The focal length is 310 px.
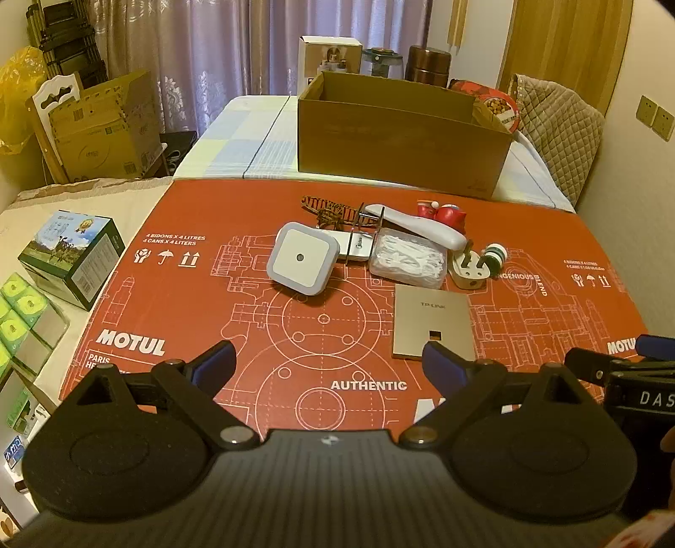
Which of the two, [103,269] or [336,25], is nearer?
[103,269]

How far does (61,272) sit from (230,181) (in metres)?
0.453

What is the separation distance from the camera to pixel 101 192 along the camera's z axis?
909 millimetres

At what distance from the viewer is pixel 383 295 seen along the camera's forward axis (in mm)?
336

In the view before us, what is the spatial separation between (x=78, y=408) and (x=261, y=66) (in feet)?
5.424

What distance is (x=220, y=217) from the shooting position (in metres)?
0.412

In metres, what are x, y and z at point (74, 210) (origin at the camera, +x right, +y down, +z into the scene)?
(-0.913, -0.204, 0.836)

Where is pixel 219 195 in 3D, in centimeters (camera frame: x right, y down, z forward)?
(-16.8, -10.9, 44.9)

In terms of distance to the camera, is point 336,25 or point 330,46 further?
point 336,25

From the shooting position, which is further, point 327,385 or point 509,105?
point 509,105

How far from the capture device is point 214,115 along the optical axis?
5.101 ft

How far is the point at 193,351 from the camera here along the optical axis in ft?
0.896

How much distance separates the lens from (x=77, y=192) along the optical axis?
915mm

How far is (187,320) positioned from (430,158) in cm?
40.2

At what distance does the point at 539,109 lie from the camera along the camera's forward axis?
2.253 feet

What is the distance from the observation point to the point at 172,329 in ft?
0.939

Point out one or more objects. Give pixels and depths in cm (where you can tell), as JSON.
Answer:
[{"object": "white remote", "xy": [416, 228], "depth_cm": 37.1}, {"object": "thin wire stand", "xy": [368, 223]}, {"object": "checked cloth", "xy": [249, 143], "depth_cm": 56.2}]

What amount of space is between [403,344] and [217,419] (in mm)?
244
